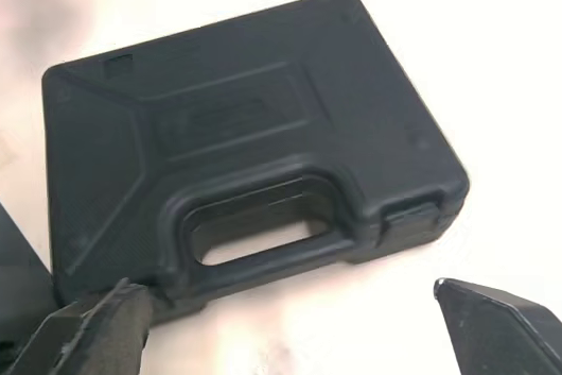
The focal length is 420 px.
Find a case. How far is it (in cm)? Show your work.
Location: (246, 174)
Opposite edges: (49, 210), (427, 109)
Span in the image = √((427 − 49)² + (210 − 109)²) = 391 px
Physical span ≈ 21.1 cm
Distance = focal length × physical span ÷ span in the image = 420 × 21.1 ÷ 391 = 22.7 cm
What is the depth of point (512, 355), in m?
0.07
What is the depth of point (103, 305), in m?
0.08
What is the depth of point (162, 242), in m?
0.21
